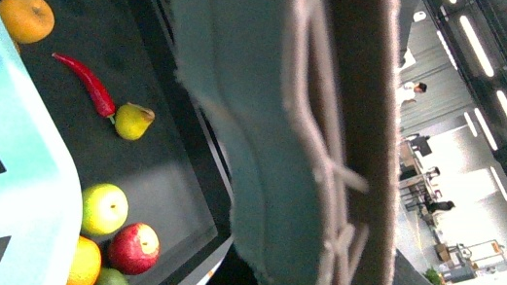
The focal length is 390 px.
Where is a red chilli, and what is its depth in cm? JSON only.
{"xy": [104, 105], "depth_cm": 69.8}
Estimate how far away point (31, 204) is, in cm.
20.6
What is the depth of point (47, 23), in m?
0.601
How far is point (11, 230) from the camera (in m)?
0.202
